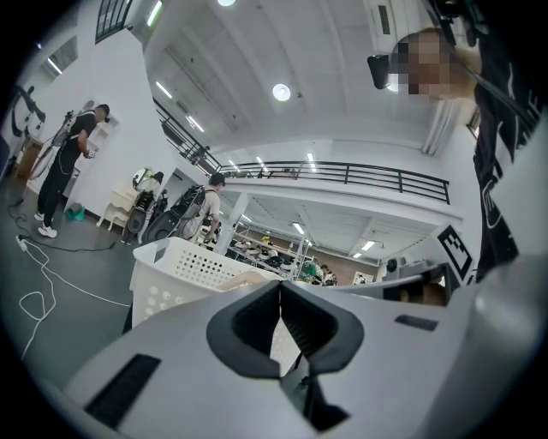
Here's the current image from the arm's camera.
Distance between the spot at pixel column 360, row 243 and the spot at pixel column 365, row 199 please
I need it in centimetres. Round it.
Just about 256 cm.
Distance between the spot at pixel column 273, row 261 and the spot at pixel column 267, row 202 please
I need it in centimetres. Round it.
Just about 252 cm.
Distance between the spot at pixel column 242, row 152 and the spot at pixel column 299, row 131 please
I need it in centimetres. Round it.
Just about 370 cm.
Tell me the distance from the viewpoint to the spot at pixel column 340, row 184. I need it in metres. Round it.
That's 2.65 m.
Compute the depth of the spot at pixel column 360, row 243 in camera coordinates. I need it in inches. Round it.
Roughly 166 in from the viewpoint.
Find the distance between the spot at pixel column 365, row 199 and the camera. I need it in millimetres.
The spot at pixel column 365, row 199 sits about 2385 mm away.
